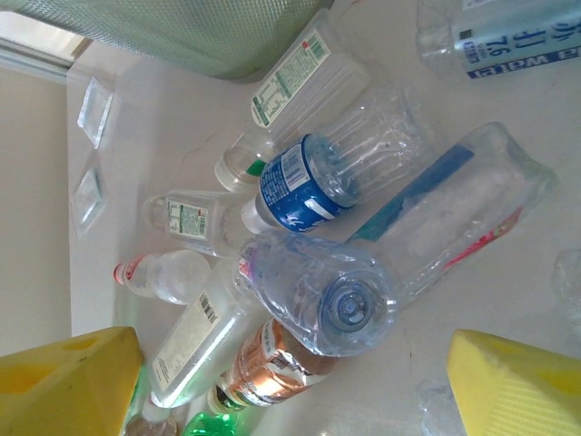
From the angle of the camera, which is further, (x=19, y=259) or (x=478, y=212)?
(x=19, y=259)

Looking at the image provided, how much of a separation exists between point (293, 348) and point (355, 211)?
111 mm

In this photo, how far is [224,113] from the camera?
0.392 meters

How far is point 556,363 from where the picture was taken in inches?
2.84

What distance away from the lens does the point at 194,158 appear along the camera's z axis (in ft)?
1.398

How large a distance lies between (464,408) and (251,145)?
0.244m

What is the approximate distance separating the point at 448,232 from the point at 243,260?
143 millimetres

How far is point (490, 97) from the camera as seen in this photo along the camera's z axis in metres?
0.220

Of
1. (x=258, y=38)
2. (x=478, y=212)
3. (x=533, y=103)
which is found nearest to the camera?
(x=478, y=212)

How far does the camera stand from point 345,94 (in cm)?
24.4

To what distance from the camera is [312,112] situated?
25.4cm

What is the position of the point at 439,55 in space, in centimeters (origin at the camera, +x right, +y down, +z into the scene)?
(8.5, -9.1, 19.9)

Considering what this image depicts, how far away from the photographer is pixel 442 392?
9.20 inches

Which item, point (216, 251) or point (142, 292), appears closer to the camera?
point (216, 251)

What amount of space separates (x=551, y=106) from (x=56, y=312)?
83.0 centimetres

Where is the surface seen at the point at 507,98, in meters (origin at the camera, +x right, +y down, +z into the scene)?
(0.133, -0.073, 0.214)

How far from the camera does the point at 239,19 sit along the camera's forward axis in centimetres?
27.0
